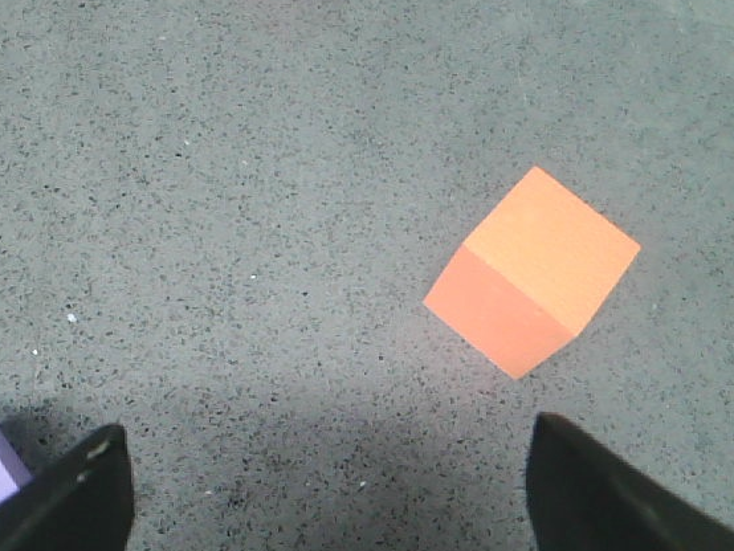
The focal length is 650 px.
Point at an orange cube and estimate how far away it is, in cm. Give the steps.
Location: (522, 286)
Endpoints: (475, 346), (586, 206)
Size in the image = √((586 − 475)² + (346 − 206)²) = 179 px
True size ≈ 8.2 cm
Distance from the camera = focal length × true size / size in the image = 650 × 8.2 / 179 = 29.8 cm
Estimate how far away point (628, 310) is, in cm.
34.9
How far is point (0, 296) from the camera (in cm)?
29.3
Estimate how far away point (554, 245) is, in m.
0.283
